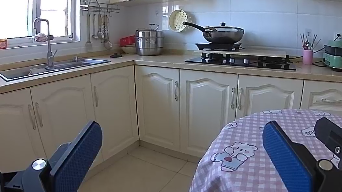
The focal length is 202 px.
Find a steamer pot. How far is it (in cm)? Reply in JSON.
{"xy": [149, 43], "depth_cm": 185.5}
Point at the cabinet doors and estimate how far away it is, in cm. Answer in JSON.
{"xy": [208, 111], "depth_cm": 133.0}
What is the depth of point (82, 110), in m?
1.138
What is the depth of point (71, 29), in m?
1.715
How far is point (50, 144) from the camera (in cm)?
91.7
